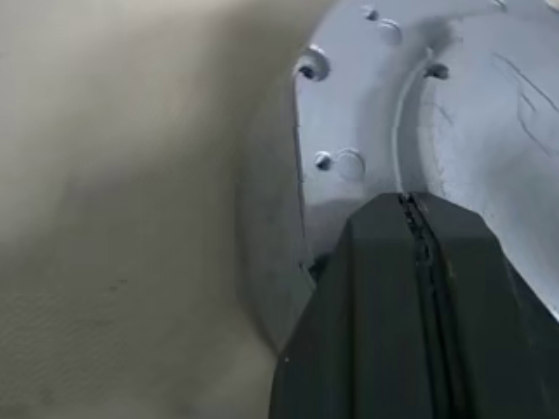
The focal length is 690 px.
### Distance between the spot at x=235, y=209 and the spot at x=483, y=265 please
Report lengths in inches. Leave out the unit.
2.6

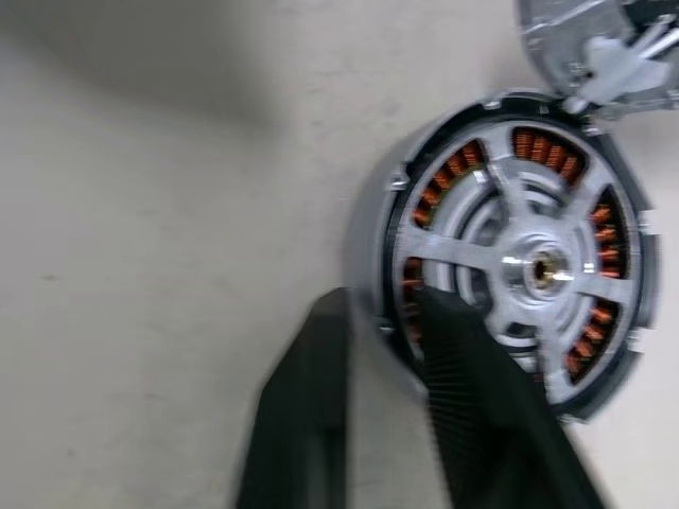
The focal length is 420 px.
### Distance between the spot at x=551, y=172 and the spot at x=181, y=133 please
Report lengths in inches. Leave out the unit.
4.0

